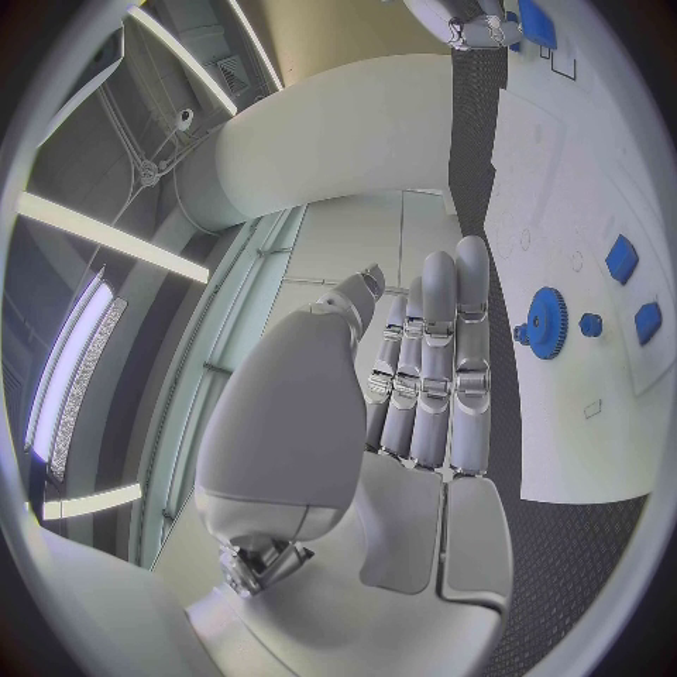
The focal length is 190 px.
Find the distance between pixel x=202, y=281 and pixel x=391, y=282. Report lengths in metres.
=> 1.46
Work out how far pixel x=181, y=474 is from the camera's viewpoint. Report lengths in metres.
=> 1.17
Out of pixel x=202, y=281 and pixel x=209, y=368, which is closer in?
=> pixel x=202, y=281
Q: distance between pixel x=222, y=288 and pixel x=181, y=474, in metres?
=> 1.39
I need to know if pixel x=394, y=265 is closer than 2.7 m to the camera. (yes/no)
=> Yes.
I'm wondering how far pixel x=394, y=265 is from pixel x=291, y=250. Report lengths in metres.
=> 0.93
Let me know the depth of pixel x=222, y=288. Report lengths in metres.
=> 1.53
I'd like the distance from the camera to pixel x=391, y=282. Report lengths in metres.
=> 1.30
